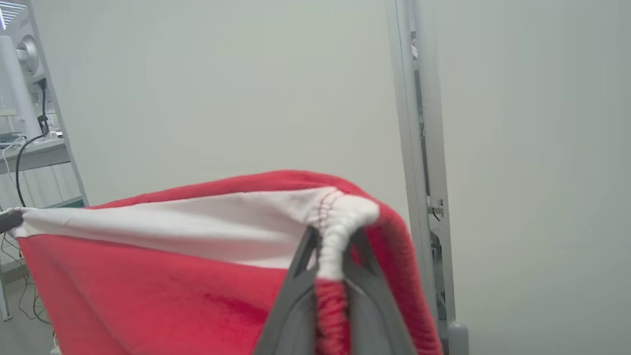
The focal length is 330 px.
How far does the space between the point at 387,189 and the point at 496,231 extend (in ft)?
0.680

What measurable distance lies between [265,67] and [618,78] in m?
0.593

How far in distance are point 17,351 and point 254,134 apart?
148.0 cm

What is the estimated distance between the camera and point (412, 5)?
56.2 centimetres

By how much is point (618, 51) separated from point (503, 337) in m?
0.518

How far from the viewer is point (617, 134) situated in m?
0.473

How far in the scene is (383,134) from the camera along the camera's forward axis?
0.626m

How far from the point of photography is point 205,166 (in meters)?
0.817

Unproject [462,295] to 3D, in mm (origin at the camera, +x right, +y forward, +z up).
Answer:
(288, 632, -232)

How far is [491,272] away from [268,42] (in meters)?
0.616

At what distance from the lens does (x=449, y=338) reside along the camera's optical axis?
64.8cm

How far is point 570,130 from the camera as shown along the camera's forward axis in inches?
19.67

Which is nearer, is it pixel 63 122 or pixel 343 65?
pixel 343 65

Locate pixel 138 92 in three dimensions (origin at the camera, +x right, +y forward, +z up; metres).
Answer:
(-0.440, 0.855, 0.209)

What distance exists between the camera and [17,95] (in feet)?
3.797

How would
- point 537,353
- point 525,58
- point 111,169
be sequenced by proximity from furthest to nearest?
point 111,169
point 537,353
point 525,58

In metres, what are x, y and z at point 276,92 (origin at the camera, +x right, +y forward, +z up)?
(-0.081, 0.699, 0.172)

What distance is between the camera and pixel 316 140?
0.685 metres

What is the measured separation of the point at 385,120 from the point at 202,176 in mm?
448

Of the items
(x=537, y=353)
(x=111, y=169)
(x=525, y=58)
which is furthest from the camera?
(x=111, y=169)

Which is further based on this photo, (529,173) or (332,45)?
(332,45)

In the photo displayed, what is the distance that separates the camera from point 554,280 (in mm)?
550

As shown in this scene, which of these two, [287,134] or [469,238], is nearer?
[469,238]
